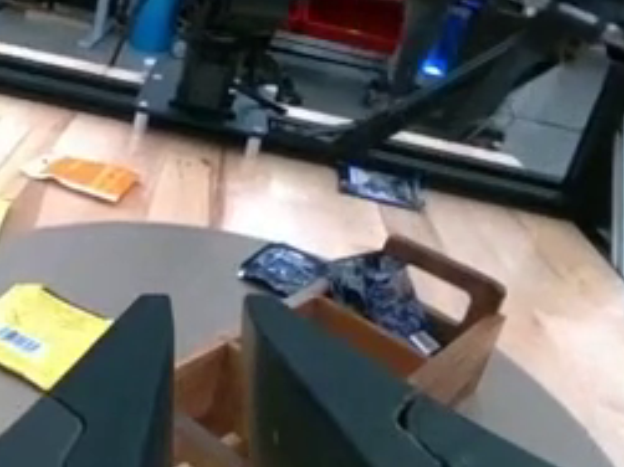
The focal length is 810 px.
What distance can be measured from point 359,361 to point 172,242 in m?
0.467

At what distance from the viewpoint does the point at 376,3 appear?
13.857 feet

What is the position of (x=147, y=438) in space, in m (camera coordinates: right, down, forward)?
(-0.014, 0.017, 0.068)

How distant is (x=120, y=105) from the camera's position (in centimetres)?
74.5

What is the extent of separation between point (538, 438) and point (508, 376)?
5.7cm

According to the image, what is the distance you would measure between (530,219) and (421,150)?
0.119 meters

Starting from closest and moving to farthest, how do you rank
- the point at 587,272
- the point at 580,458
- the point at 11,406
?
the point at 11,406
the point at 580,458
the point at 587,272

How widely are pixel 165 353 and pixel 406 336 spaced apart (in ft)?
1.206

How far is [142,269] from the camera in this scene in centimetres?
49.8

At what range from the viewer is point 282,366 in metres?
0.086

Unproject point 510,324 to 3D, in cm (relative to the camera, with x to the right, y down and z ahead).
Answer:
(12.7, 6.0, 58.0)

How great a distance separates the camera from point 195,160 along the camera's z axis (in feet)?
2.305

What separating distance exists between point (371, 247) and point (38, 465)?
579 millimetres

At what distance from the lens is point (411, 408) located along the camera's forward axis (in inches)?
3.02

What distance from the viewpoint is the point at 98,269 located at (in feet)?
1.582

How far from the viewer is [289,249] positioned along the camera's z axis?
567 millimetres

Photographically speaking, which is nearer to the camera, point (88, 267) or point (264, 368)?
point (264, 368)

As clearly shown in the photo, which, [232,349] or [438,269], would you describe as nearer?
[232,349]

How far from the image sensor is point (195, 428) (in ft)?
0.904

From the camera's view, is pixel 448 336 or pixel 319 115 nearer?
pixel 448 336

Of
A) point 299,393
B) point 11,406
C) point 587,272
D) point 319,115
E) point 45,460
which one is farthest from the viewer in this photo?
point 319,115

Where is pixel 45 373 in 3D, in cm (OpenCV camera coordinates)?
(-12.6, 6.8, 37.0)

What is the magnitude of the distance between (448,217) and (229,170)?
19.4 centimetres
